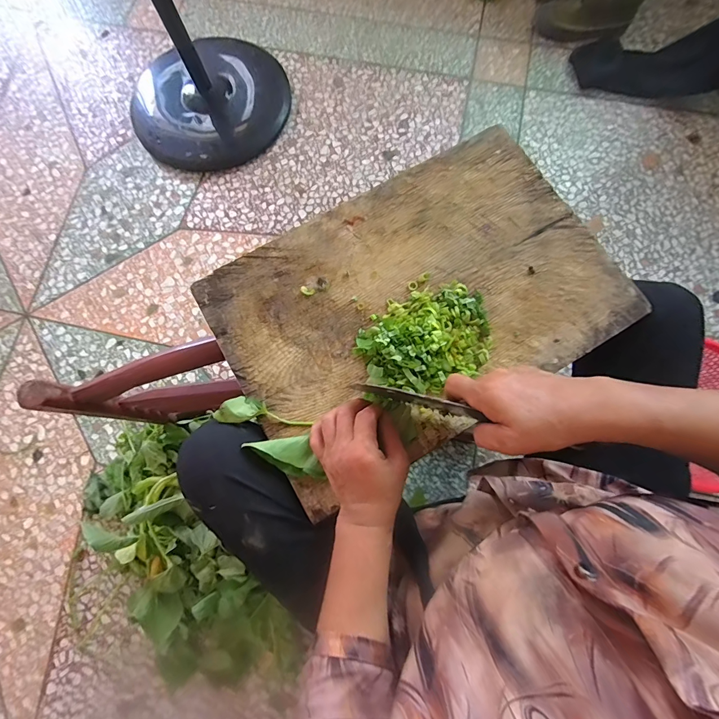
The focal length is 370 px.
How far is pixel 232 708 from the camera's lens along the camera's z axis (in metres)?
0.707

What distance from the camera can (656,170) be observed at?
0.907 metres

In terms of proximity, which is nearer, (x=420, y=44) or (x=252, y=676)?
(x=252, y=676)

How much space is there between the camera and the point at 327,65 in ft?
3.368

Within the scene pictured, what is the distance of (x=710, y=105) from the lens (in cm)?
93.7

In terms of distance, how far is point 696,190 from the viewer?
895mm

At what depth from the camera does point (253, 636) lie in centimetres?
70.5

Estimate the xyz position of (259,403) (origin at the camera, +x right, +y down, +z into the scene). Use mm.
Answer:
(-115, 50, 426)

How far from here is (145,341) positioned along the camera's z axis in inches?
34.55

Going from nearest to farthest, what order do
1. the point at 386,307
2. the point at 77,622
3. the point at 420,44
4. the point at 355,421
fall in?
the point at 355,421
the point at 386,307
the point at 77,622
the point at 420,44

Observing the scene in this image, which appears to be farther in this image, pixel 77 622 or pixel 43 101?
pixel 43 101

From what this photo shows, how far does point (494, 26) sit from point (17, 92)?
135.0 centimetres

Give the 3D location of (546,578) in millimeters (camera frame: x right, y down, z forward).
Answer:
(120, 141, 238)

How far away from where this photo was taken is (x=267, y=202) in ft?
3.118

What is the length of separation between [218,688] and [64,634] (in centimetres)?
33.4

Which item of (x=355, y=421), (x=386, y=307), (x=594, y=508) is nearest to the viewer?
(x=594, y=508)

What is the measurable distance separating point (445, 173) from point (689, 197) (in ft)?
2.624

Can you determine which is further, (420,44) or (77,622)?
(420,44)

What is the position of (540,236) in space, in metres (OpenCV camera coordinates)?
(0.238, -0.161, 0.484)

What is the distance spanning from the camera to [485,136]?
1.668 feet

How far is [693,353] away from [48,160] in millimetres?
1461

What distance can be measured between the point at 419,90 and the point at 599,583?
1.165 metres

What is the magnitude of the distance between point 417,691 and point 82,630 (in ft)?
2.811
